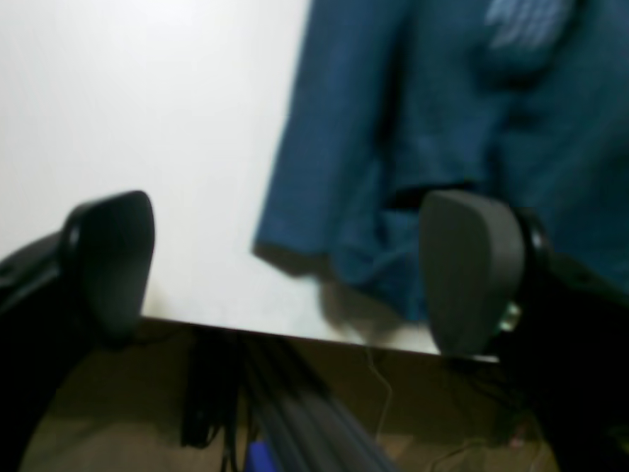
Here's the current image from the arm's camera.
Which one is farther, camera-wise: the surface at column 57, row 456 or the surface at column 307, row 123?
My answer is the surface at column 57, row 456.

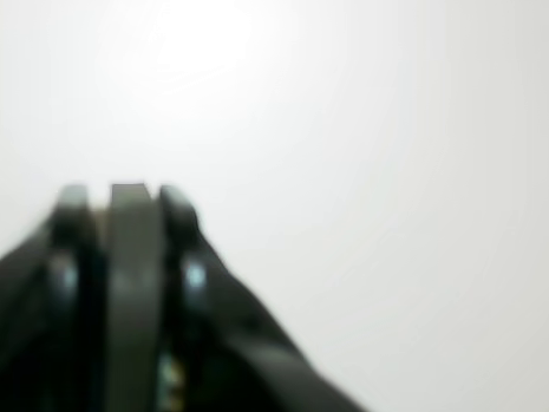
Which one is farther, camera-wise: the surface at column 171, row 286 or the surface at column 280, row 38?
My answer is the surface at column 280, row 38.

